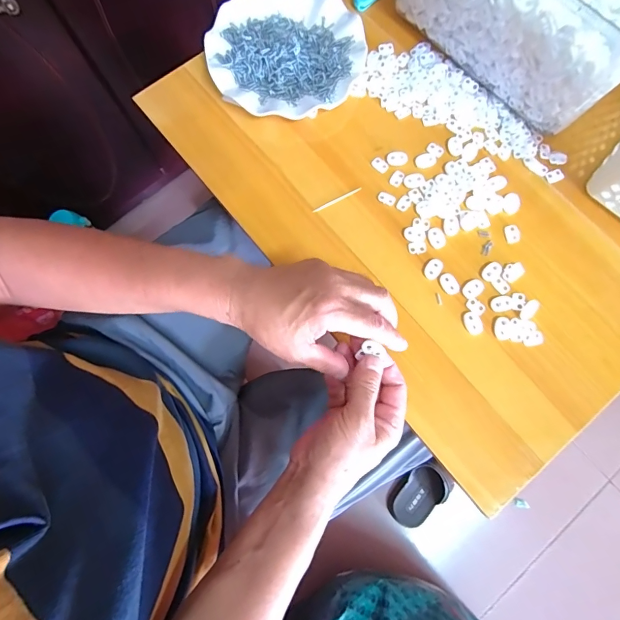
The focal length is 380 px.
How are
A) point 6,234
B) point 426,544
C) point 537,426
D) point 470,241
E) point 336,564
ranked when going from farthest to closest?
point 426,544 → point 336,564 → point 470,241 → point 537,426 → point 6,234

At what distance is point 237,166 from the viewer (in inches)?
16.90

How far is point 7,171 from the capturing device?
666mm

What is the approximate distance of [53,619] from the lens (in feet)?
0.656

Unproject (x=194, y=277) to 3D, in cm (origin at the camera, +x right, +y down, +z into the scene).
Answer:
(-9.7, -2.8, 32.3)

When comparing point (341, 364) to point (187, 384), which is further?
point (187, 384)

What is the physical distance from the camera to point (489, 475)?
0.358 meters

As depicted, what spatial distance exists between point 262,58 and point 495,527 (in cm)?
105.8

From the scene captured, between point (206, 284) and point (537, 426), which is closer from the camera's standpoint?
point (206, 284)

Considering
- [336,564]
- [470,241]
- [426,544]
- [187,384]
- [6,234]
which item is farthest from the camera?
[426,544]

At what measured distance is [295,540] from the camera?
11.68 inches

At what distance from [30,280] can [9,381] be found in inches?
3.41

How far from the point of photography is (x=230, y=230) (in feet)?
1.651

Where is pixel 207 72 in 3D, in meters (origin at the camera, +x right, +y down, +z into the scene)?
(-0.124, -0.287, 0.464)

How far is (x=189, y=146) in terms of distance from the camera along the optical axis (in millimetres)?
437

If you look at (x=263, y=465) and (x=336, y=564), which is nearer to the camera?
(x=263, y=465)

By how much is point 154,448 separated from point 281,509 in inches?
4.86

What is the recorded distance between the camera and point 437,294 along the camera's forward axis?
40.5 cm

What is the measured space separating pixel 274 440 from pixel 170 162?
0.714 m

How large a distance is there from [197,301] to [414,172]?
28.3 centimetres

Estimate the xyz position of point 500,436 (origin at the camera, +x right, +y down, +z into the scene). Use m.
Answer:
(0.184, 0.122, 0.370)

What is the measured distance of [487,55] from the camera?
42.1 cm

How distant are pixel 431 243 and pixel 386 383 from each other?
0.166m
